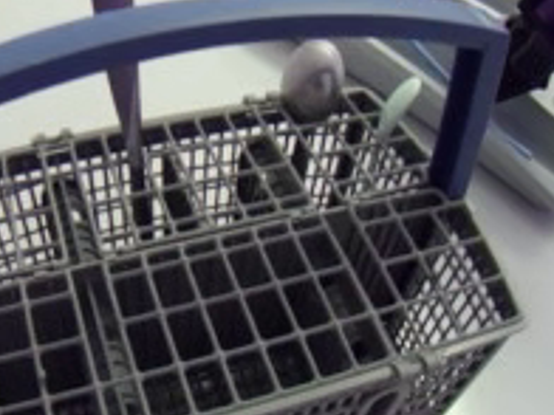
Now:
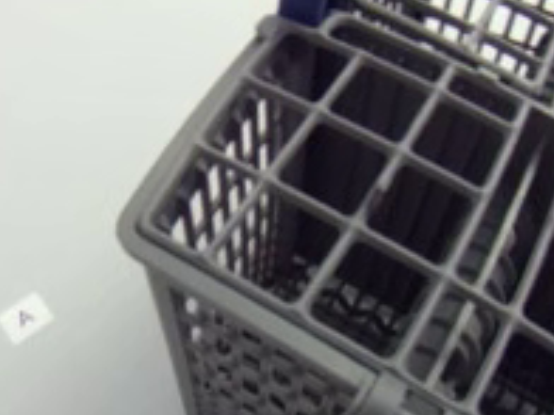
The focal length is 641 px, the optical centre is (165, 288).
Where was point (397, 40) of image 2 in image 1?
out of view
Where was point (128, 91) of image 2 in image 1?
out of view
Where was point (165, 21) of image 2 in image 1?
out of view
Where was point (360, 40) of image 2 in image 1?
out of view
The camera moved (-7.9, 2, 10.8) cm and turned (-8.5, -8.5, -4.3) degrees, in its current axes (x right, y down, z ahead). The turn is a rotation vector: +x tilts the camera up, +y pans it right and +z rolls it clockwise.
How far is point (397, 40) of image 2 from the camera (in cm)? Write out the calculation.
Same point in image 1: out of view, so can't triangulate
Depth by eye ≈ 12.2 cm
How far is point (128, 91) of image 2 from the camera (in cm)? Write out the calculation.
Same point in image 1: out of view, so can't triangulate
Depth by eye ≈ 28.5 cm
